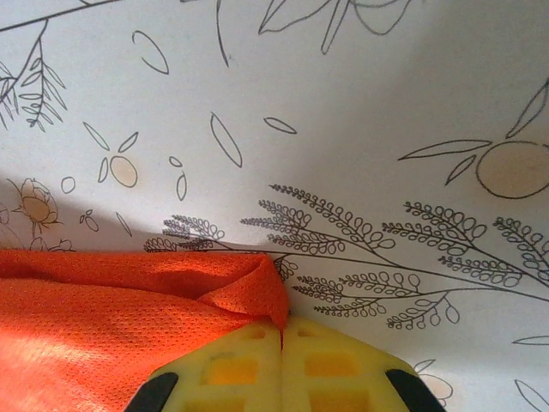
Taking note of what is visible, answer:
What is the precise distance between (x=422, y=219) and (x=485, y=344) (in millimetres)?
34

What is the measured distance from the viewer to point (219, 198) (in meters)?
0.083

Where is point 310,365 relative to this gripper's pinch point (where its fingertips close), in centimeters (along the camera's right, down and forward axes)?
(0.6, -0.2, -2.3)

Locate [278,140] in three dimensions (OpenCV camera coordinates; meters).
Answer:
(0.000, -0.014, 0.070)

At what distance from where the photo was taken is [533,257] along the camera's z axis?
0.202ft

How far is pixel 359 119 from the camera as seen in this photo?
6.2cm

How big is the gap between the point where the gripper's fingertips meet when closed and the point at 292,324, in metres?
0.012

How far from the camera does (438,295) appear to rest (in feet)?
0.238

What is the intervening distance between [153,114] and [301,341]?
6.2 cm

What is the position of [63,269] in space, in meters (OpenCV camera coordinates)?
(-0.069, 0.020, 0.107)

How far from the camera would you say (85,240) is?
0.370ft

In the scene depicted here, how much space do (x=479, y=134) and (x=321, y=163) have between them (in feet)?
0.093

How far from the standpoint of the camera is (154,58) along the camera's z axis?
0.236 ft

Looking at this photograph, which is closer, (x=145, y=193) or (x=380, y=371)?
(x=380, y=371)

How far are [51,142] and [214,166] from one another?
0.179 ft

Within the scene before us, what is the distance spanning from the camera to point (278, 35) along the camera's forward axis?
0.198 ft

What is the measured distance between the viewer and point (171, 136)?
80 mm

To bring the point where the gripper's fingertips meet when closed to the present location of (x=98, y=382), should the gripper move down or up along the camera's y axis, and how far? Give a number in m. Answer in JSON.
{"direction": "down", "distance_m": 0.018}

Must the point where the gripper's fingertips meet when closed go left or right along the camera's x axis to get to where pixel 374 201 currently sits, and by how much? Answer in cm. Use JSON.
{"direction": "right", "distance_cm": 1.9}

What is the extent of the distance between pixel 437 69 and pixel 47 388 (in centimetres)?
14.4

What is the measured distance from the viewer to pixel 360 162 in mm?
66

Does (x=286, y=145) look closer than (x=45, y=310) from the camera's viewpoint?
Yes

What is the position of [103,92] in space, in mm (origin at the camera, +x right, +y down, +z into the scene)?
(-42, -28, 81)

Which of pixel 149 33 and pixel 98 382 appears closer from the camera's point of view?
pixel 149 33

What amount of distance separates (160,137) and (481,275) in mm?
77
